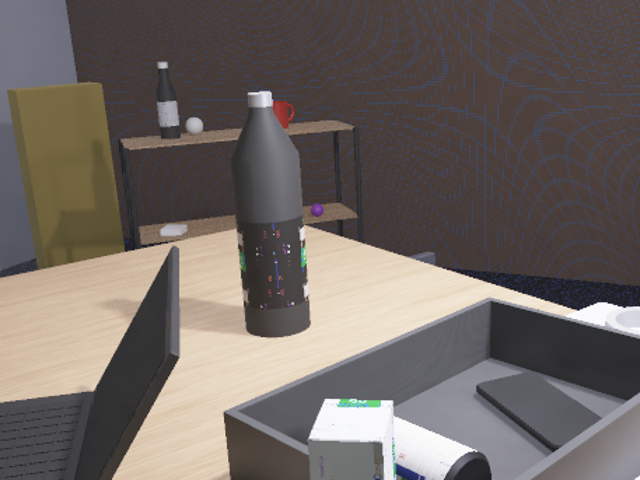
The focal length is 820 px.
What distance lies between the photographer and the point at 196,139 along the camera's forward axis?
2.558m

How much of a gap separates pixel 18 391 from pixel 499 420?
55.2 centimetres

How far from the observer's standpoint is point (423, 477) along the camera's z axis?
0.623 metres

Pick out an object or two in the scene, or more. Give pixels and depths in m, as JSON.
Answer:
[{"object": "bottle", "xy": [269, 224], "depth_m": 1.033}, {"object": "phone", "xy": [538, 407], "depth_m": 0.801}]

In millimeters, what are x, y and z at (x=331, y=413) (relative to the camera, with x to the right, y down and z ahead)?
(6, 97, 454)

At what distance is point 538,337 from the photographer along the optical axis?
898 millimetres

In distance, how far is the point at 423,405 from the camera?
2.793 ft

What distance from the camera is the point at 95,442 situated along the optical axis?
720mm

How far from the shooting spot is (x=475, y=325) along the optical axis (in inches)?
36.47

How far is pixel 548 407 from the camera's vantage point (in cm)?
79.9

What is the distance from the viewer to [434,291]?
1210 millimetres

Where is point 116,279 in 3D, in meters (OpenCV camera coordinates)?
(-0.335, 0.066, 1.371)
